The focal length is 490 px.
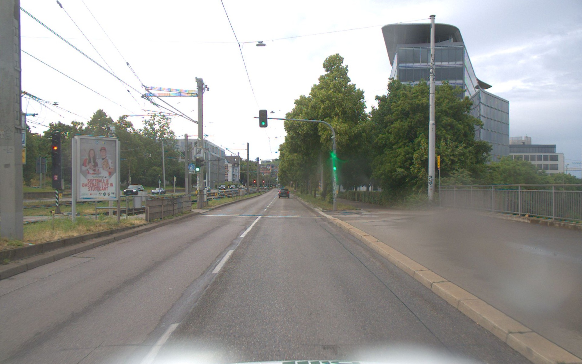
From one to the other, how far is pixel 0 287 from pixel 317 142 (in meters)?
36.2

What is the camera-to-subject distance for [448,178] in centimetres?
2993

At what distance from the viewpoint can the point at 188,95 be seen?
32.2 m

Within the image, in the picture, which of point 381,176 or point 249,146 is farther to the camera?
point 249,146

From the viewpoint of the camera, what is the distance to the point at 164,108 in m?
32.0

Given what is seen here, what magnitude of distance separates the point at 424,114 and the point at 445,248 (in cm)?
2308

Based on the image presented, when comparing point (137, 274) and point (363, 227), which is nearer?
point (137, 274)

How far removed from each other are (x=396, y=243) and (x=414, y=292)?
4759 millimetres

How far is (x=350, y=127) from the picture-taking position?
1474 inches

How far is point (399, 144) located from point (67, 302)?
93.7ft

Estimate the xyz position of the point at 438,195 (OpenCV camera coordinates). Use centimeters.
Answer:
(838, 90, 2881)

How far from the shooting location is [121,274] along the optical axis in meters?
8.25

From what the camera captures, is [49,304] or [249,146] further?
[249,146]

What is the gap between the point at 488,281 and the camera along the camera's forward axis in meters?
7.08

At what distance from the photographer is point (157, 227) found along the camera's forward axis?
1731cm

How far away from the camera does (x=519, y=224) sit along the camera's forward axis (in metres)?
16.8

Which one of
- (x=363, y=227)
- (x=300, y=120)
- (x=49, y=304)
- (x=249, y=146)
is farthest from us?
(x=249, y=146)

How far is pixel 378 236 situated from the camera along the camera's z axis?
13279 mm

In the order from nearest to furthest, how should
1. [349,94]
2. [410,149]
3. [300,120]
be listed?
[410,149], [300,120], [349,94]

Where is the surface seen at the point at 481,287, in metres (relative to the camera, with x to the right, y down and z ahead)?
(2.53, 1.41, 6.69)

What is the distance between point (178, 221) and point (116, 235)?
729cm

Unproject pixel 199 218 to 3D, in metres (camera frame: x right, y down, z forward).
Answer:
(-4.55, 1.76, 23.18)

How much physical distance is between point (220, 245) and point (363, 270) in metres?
4.56
